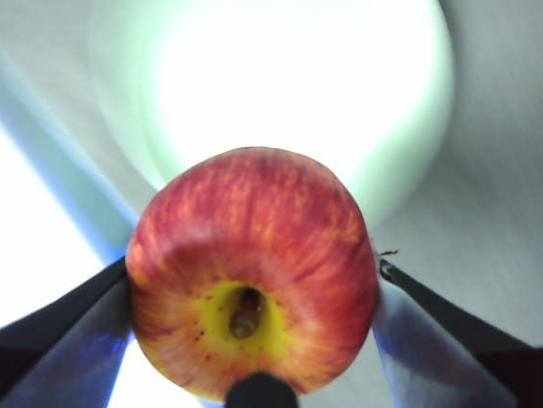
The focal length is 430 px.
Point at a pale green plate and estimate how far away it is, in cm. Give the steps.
Location: (277, 78)
Endpoints: (97, 90), (451, 90)
Size in pixels = 451 - 97 = 354 px
Actual size ≈ 23.5 cm
Distance from the camera = focal length · actual size / size in pixels = 430 · 23.5 / 354 = 28.5 cm
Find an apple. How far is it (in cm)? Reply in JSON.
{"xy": [253, 274], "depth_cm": 9.9}
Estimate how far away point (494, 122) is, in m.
0.241
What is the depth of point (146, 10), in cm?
29.4
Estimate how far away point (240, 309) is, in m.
0.120
